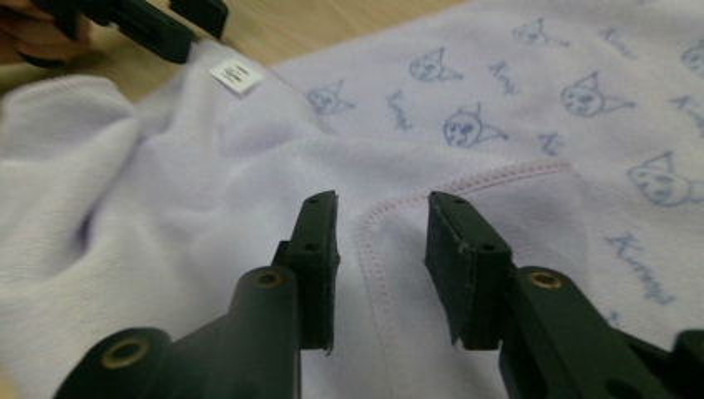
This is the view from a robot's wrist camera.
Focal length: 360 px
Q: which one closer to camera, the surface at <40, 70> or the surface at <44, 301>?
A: the surface at <44, 301>
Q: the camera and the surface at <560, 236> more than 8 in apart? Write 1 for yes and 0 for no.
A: 0
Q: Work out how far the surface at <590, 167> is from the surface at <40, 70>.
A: 15.6 in
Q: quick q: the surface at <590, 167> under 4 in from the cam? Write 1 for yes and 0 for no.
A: 0
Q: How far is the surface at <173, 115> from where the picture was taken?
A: 8.8 in
